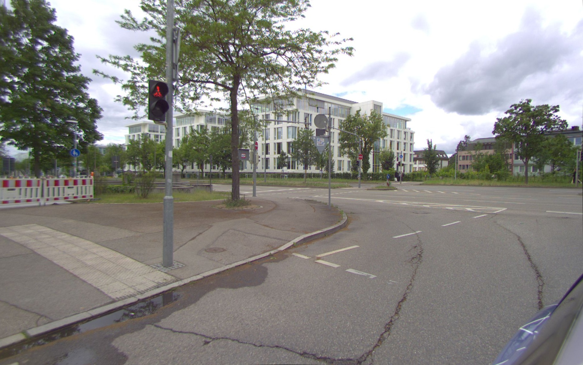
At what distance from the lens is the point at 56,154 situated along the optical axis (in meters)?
19.9

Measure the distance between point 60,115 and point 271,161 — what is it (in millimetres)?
55995

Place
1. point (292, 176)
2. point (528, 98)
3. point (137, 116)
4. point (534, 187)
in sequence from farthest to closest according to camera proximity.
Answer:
1. point (292, 176)
2. point (528, 98)
3. point (534, 187)
4. point (137, 116)

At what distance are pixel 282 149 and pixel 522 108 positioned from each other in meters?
47.2

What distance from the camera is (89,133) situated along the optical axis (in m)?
21.4

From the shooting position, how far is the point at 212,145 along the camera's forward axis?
46.1 meters

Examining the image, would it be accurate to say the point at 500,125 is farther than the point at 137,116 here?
Yes

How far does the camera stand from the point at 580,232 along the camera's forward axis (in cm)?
821

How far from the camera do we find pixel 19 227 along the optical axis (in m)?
7.08

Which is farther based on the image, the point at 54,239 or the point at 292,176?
the point at 292,176

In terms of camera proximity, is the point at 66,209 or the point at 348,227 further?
the point at 66,209

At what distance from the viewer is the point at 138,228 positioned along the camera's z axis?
7.24m

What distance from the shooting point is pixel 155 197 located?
14.9 meters

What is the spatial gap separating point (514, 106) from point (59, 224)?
4121cm

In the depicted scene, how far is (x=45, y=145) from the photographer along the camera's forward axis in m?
18.6

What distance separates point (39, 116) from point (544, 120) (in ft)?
140

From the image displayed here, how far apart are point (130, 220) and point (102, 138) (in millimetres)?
17043

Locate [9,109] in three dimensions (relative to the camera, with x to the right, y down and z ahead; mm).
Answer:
(-16156, -3901, 17525)

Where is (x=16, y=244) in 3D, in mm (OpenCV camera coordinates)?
(-4957, 1142, 5512)

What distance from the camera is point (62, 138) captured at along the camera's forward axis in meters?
19.8

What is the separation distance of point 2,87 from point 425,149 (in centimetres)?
5328

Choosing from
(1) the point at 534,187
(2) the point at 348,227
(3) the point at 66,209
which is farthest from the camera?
(1) the point at 534,187

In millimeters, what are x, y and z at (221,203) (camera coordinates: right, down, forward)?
(-2849, 1030, 12910)
